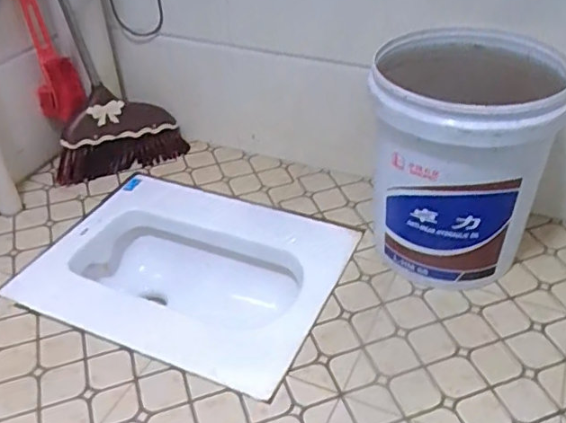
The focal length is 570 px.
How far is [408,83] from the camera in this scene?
1.06m

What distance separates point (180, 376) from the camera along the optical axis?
924 mm

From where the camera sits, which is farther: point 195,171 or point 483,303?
point 195,171

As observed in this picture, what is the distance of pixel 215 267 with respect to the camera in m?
1.29

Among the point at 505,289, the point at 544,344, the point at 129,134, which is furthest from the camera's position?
the point at 129,134

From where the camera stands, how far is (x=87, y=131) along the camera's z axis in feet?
4.75

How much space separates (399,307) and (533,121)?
387mm

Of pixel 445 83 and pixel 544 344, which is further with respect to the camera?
pixel 445 83

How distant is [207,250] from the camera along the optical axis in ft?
4.23

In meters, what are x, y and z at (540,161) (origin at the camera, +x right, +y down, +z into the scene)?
(0.408, -0.080, 0.903)

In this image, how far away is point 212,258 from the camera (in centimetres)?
128.5

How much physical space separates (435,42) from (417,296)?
1.477 ft

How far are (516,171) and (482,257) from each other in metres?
0.18

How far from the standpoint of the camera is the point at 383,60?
100.8 cm

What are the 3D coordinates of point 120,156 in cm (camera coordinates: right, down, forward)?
(-41.1, -13.9, 145.8)

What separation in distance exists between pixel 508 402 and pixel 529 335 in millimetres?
144

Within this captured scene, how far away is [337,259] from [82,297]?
1.671 feet

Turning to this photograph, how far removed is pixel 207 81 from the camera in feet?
5.49

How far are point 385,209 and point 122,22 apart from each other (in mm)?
915

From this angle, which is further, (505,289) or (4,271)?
(4,271)

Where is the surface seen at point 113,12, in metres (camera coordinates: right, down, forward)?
(-0.426, -0.503, 1.456)

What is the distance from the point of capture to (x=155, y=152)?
147.5cm

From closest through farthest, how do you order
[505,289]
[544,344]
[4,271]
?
1. [544,344]
2. [505,289]
3. [4,271]
